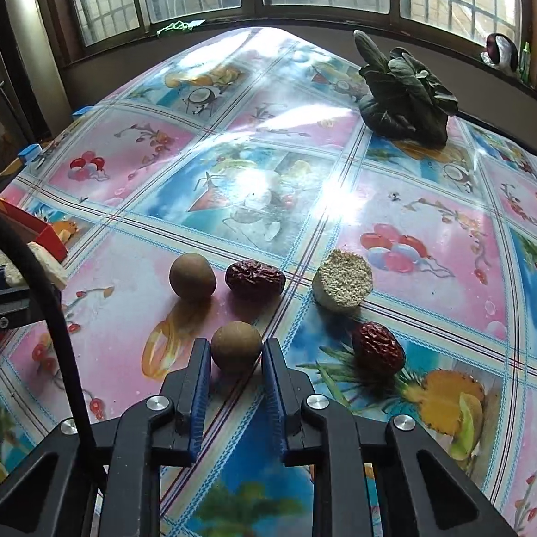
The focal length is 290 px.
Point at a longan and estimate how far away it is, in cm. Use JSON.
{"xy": [236, 347], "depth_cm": 11.4}
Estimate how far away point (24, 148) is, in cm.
129.3
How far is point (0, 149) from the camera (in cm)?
111.0
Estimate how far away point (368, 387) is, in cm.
11.2
